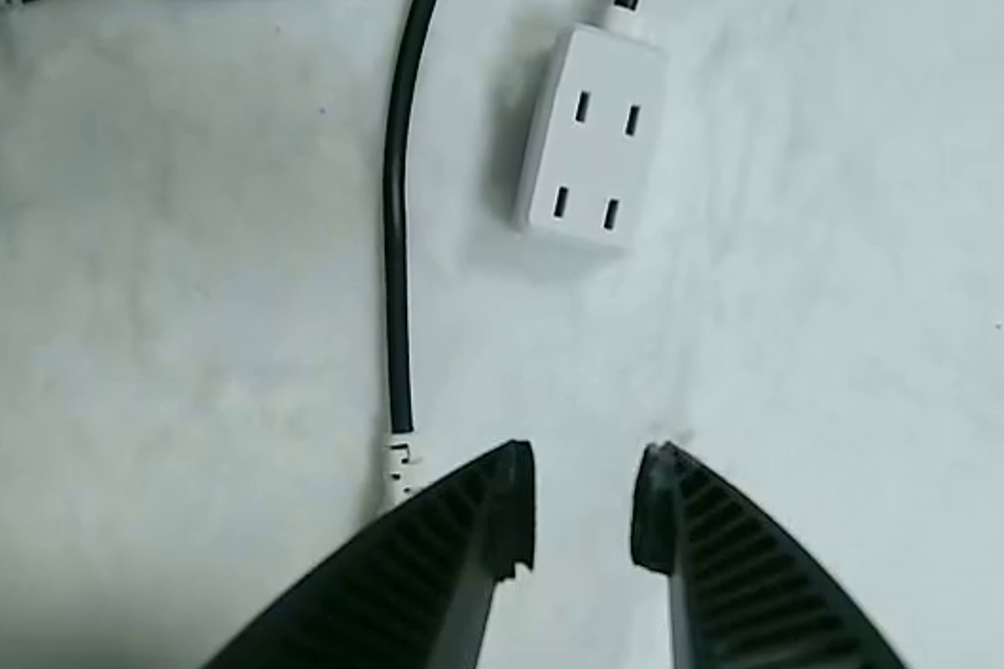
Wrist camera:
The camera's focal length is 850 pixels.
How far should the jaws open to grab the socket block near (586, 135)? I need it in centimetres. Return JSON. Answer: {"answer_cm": 2.8}
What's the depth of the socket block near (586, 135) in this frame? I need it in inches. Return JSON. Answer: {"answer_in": 7.6}
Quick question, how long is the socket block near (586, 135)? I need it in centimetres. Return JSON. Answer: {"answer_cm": 4.6}
